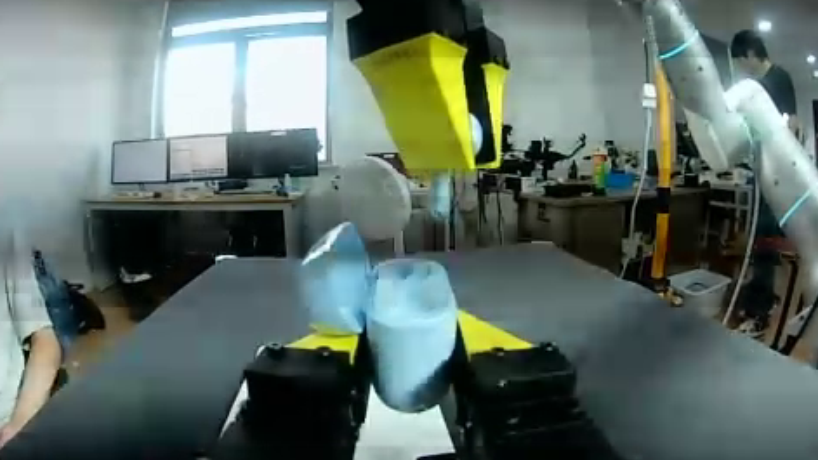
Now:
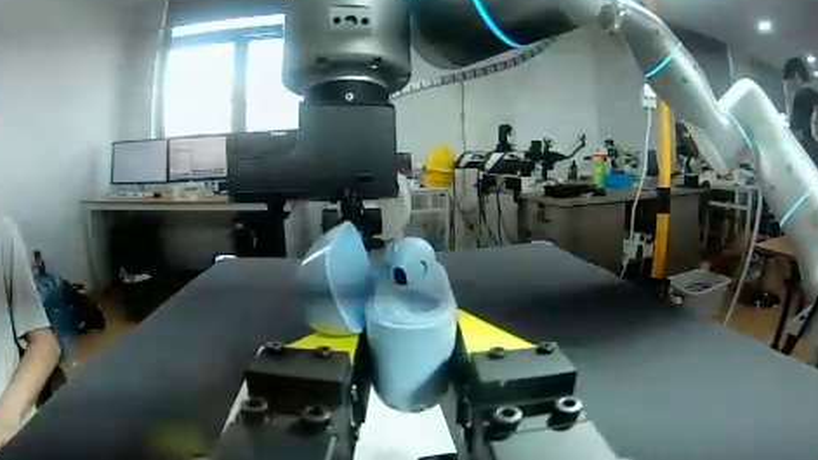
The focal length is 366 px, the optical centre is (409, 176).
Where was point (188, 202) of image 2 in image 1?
[189, 202]
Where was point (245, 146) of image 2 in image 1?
[245, 146]
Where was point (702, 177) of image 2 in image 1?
[702, 177]
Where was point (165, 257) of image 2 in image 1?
[166, 257]
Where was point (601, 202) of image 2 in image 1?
[601, 202]
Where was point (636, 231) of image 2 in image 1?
[636, 231]
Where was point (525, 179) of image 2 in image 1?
[525, 179]
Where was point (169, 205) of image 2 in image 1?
[170, 205]
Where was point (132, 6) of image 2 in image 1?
[131, 6]
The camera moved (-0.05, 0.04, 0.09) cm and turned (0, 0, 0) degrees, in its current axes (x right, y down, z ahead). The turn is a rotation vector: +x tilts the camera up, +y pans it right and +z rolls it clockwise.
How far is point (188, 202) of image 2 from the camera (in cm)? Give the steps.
Same point in image 1: (189, 202)
Lens distortion: too large to triangulate
Depth ≈ 186.1 cm
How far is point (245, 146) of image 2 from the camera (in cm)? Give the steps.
Same point in image 1: (245, 146)
Lens distortion: too large to triangulate
Depth ≈ 233.9 cm
